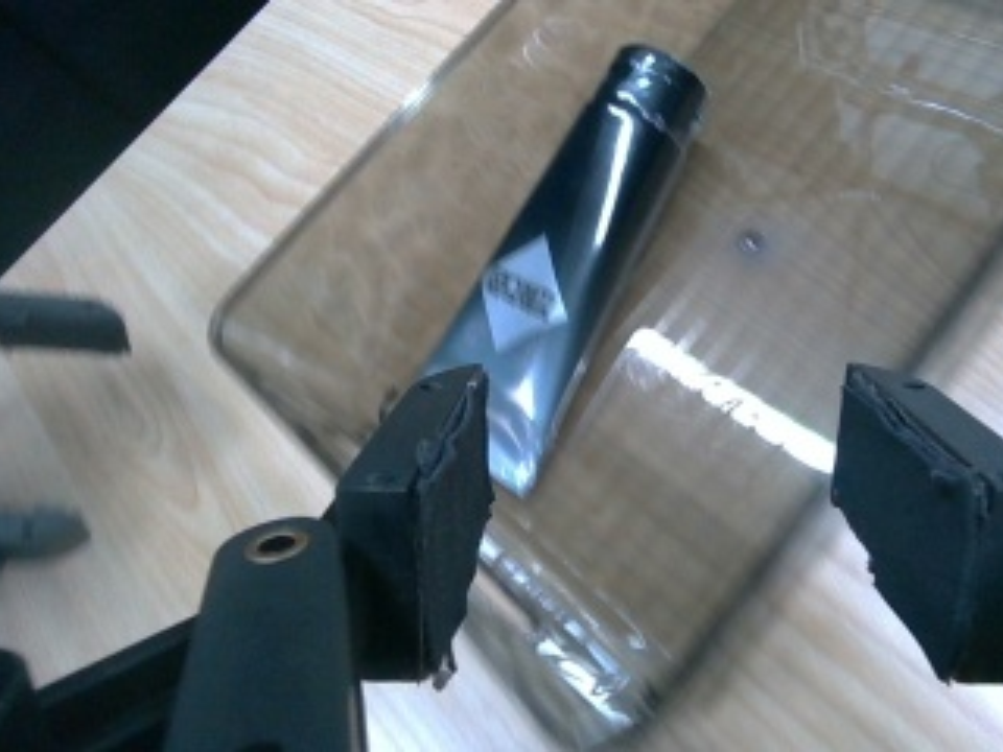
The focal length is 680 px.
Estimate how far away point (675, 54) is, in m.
0.269
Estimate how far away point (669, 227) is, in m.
0.242
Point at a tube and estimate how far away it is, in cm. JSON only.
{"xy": [568, 267], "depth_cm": 21.8}
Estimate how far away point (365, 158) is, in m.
0.196
